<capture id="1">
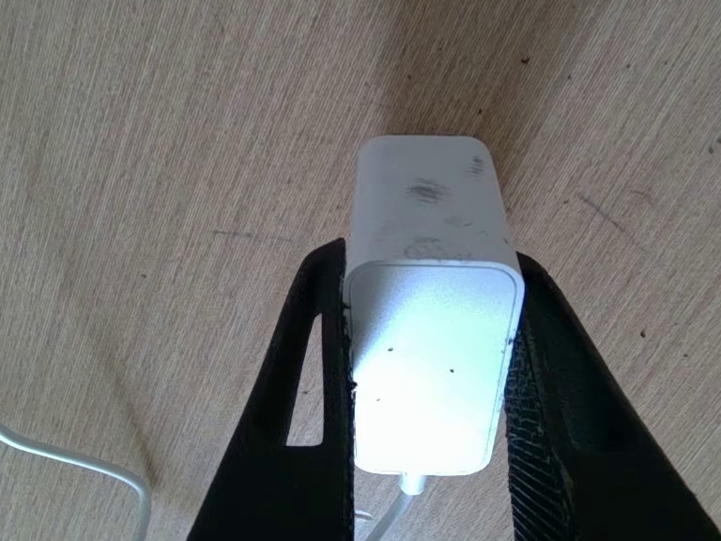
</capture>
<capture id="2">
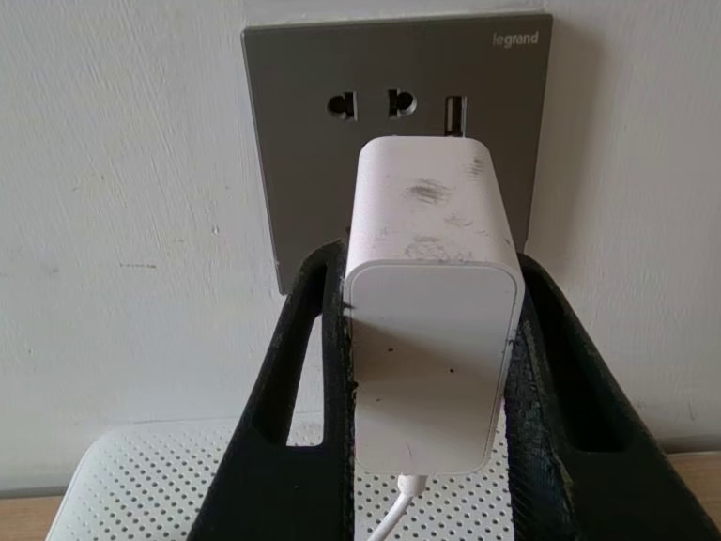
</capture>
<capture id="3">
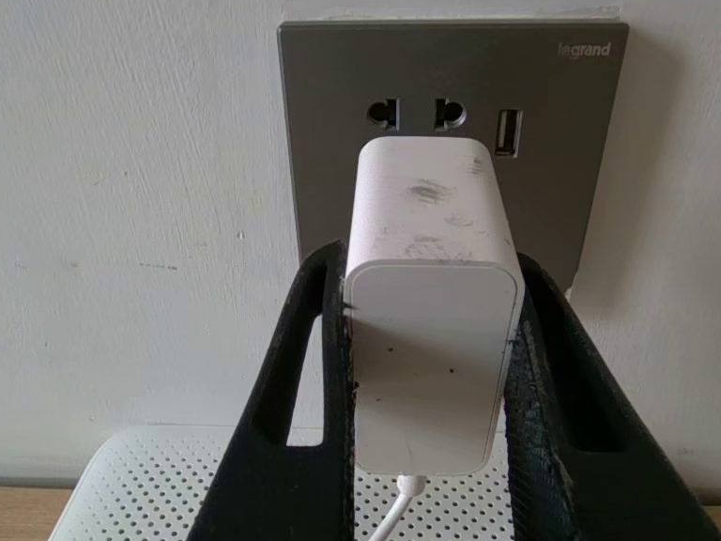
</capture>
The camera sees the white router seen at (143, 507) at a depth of 21.1 cm.
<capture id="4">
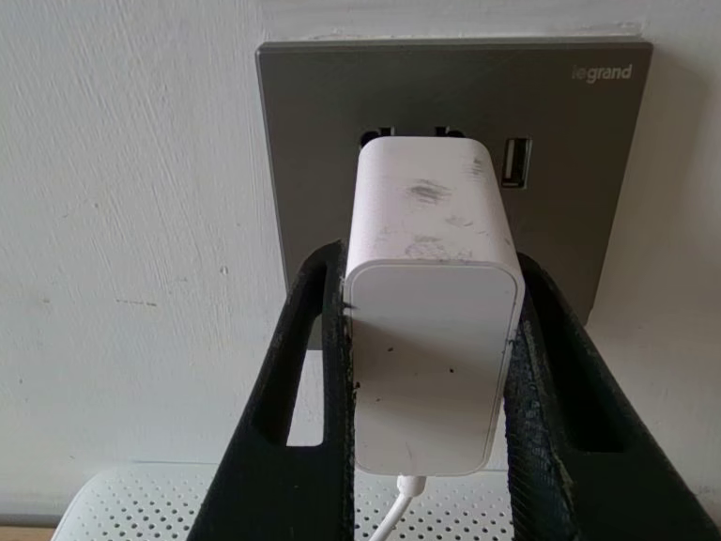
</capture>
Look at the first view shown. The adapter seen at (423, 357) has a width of 3.0 cm.
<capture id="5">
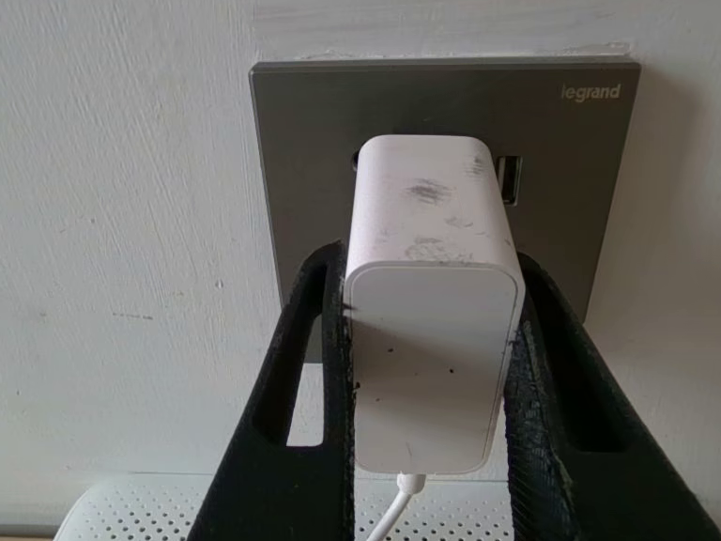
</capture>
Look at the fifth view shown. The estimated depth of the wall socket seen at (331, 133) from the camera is 13.5 cm.
